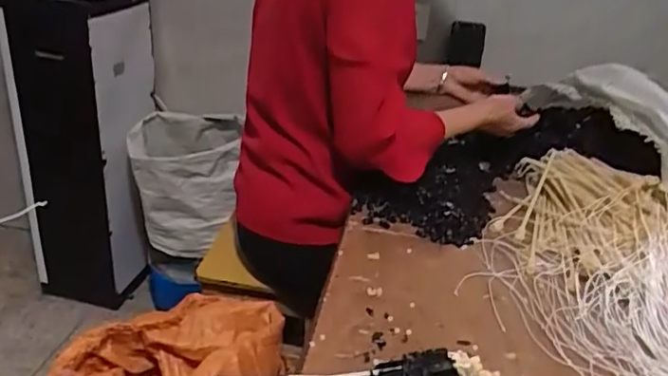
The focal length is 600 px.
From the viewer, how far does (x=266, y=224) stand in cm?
96.7

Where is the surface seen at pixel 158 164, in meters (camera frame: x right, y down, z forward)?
(-0.367, -0.049, 1.258)

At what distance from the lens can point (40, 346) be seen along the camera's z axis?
1.492 meters

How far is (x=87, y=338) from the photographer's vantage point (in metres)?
0.802

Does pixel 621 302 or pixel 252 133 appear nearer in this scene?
pixel 621 302

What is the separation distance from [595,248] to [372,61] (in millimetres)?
366

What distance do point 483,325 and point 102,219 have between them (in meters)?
1.039

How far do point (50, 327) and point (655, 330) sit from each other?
1406 mm

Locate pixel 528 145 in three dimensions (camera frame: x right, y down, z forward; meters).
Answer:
(0.328, -0.071, 1.016)

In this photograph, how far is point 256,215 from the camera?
98.5cm

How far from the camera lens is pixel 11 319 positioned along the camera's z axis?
5.183 ft

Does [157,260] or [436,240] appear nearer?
[436,240]

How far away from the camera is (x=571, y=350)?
2.060 feet

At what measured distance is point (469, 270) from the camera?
752 millimetres

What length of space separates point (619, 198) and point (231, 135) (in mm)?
1011

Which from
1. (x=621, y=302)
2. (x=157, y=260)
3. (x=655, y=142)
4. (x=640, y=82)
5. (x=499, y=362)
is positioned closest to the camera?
(x=499, y=362)

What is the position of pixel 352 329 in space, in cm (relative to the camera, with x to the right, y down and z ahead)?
(1.9, 14.8, 63.3)

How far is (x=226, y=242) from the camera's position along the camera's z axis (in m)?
1.369

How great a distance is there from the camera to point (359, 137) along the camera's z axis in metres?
0.886

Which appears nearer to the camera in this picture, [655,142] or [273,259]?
[655,142]

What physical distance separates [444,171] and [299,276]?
28.8 centimetres

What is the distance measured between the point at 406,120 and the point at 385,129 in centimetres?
3.3

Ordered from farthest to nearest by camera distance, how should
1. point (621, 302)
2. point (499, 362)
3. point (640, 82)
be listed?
1. point (640, 82)
2. point (621, 302)
3. point (499, 362)
